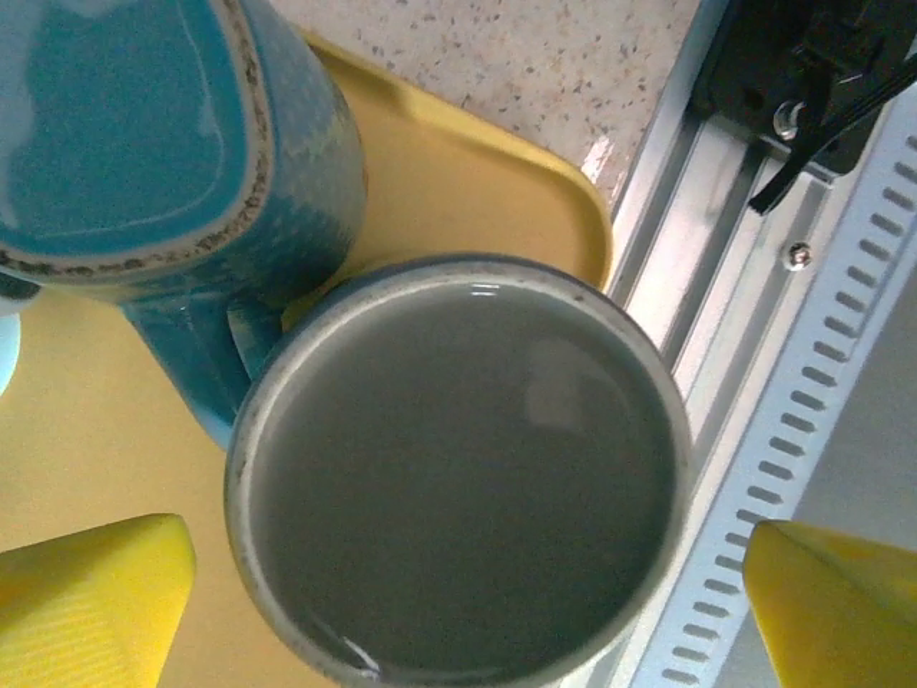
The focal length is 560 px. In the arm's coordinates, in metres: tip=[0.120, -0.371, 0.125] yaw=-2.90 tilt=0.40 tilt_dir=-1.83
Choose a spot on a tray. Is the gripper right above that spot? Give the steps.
Tray: at (444, 151)
Spot straight below the gripper: (466, 548)
Gap right in the picture ≈ 0.013 m, after correcting for the viewing angle (in raw pixels, the point is left of the landing spot)
Gap up in the picture ≈ 0.087 m
Picture right, in the arm's axes = (cos(yaw), sin(yaw)) = (cos(-2.90), sin(-2.90)) = (-0.971, -0.239)
Picture up, in the arm's axes = (-sin(yaw), cos(yaw)) = (0.239, -0.971)
Move = gap right × picture right + gap up × picture up = 0.013 × (-0.971, -0.239) + 0.087 × (0.239, -0.971) = (0.008, -0.088) m
Target = tip + move = (0.120, -0.371) + (0.008, -0.088) = (0.128, -0.459) m
Distance to move = √(0.008² + (-0.088)²) = 0.088 m
Lined up (within 0.02 m)? 0.088 ≥ 0.02, so no
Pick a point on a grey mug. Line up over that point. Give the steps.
Grey mug: at (459, 459)
Spot straight below the gripper: (466, 548)
Gap right in the picture ≈ -0.001 m
Gap up in the picture ≈ 0.017 m
Picture right, in the arm's axes = (cos(yaw), sin(yaw)) = (cos(-2.90), sin(-2.90)) = (-0.971, -0.239)
Picture up, in the arm's axes = (-sin(yaw), cos(yaw)) = (0.239, -0.971)
Move = gap right × picture right + gap up × picture up = -0.001 × (-0.971, -0.239) + 0.017 × (0.239, -0.971) = (0.005, -0.016) m
Target = tip + move = (0.120, -0.371) + (0.005, -0.016) = (0.125, -0.387) m
Distance to move = √(0.005² + (-0.016)²) = 0.017 m
Lined up before the move (within 0.02 m)? 0.017 < 0.02, so yes
